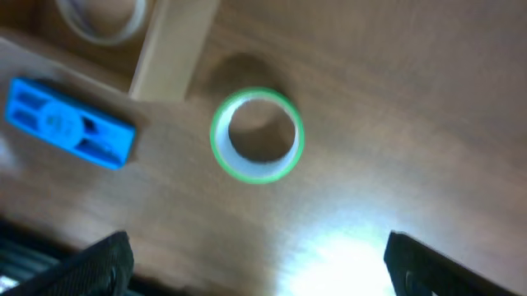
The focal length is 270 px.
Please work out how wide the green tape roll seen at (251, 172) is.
98 mm
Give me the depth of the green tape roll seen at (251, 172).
286 mm
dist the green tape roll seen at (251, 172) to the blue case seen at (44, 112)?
243 mm
